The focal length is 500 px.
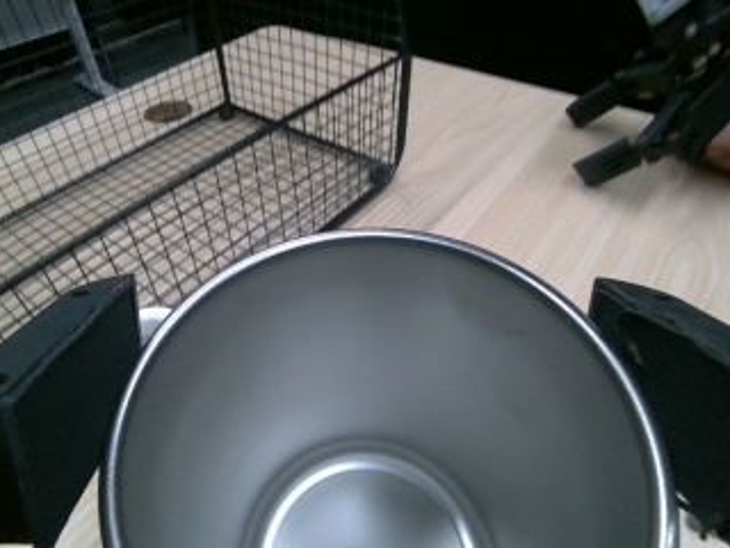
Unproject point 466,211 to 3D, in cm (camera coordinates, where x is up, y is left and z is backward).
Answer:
(4.6, -7.4, -37.5)

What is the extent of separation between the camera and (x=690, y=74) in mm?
360

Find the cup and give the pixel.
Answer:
[384, 400]

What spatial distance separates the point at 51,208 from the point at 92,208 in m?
0.03

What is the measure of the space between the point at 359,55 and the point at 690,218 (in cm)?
39.5

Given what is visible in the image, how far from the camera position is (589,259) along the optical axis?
340 mm

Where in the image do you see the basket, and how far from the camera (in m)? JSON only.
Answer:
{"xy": [119, 172], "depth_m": 0.404}

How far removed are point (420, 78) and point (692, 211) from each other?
0.29 m

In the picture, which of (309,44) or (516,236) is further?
(309,44)

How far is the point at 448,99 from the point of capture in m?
0.51

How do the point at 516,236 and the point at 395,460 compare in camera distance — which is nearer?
the point at 395,460

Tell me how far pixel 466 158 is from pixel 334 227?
145 mm

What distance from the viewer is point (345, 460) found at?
107 millimetres

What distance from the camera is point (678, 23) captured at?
0.33 metres

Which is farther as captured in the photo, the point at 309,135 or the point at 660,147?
the point at 309,135

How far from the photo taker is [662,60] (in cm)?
40.3

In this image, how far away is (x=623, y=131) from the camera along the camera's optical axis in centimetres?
46.5

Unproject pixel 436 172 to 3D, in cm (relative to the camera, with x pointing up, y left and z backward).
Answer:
(8.3, -5.7, -41.1)

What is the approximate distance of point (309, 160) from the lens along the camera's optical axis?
1.366ft
